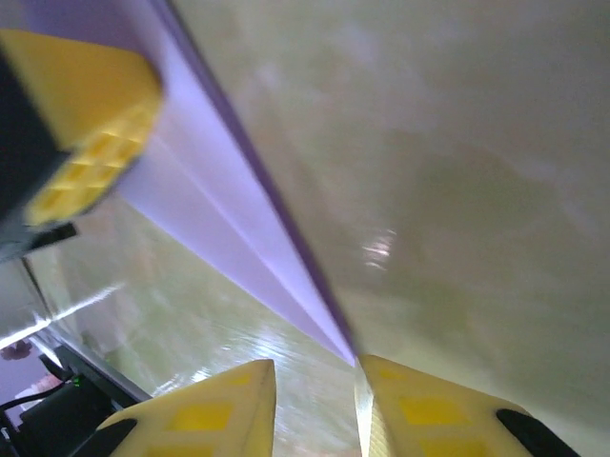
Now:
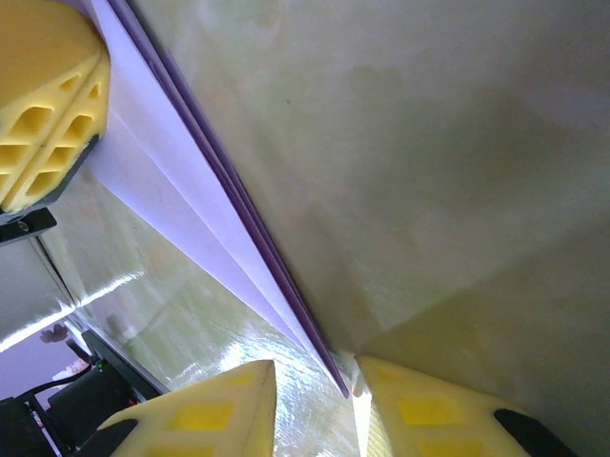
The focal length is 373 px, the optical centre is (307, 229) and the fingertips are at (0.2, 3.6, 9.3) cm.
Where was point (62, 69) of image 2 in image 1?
[131, 104]
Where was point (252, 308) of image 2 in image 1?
[272, 310]
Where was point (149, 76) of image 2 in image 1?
[210, 113]
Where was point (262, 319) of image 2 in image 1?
[281, 320]
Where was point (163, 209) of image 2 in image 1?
[193, 224]
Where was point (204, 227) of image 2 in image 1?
[237, 237]
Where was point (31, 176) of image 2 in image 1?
[82, 191]
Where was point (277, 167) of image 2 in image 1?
[315, 193]
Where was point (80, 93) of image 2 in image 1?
[134, 123]
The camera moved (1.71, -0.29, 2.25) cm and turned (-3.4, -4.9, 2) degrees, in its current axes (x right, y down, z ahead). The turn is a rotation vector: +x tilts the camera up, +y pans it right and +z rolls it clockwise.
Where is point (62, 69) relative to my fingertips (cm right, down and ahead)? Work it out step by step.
Match in image 1: (131, 104)
Lens distortion: small
Corrected for the turn = (131, 104) rotated by (3.4, 4.9, -2) degrees = (161, 90)
Parallax in x = 161 − 62 = 99 px
Pixels from centre = 161 − 307 = -146 px
Depth = (focal length × move right − pixels from centre × move ahead) / parallax = (373 × 1.71 − (-146) × 2.25) / 99 = (637.83 − (-328.5)) / 99 = 966.33 / 99 = 9.8 cm
Right of the camera = (x − centre x) × depth / focal length = (62 − 307) × 9.8 / 373 = -6.4 cm
Down from the camera = (y − centre y) × depth / focal length = (69 − 229) × 9.8 / 373 = -4.2 cm
From the fingertips = (right, down, depth) − fingertips = (-6.4, -4.2, 9.8) − (0.2, 3.6, 9.3) = (-6.6, -7.8, 0.5) cm
Would the fingertips close on that exact spot? no
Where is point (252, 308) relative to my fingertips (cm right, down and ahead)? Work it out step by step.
Match in image 1: (272, 310)
Lens distortion: small
Corrected for the turn = (272, 310) rotated by (3.4, 4.9, -2) degrees = (307, 287)
Parallax in x = 307 − 252 = 55 px
Pixels from centre = 307 − 307 = 0 px
Depth = (focal length × move right − pixels from centre × move ahead) / parallax = (373 × 1.71 − 0 × 2.25) / 55 = (637.83 − 0) / 55 = 637.83 / 55 = 11.6 cm
Right of the camera = (x − centre x) × depth / focal length = (252 − 307) × 11.6 / 373 = -1.7 cm
Down from the camera = (y − centre y) × depth / focal length = (308 − 229) × 11.6 / 373 = 2.5 cm
From the fingertips = (right, down, depth) − fingertips = (-1.7, 2.5, 11.6) − (0.2, 3.6, 9.3) = (-1.9, -1.1, 2.3) cm
Would the fingertips close on that exact spot? no
